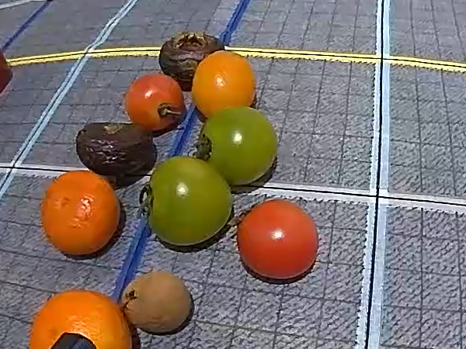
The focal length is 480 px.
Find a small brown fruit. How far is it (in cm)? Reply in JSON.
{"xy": [158, 300], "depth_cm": 16.7}
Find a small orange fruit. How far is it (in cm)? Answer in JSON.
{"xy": [224, 81], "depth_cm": 23.5}
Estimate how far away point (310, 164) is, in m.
0.232
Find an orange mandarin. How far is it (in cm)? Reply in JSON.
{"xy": [73, 314], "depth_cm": 15.2}
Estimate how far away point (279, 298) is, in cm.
18.8
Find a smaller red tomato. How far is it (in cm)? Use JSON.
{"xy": [154, 101], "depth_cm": 23.6}
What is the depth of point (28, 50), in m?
0.332
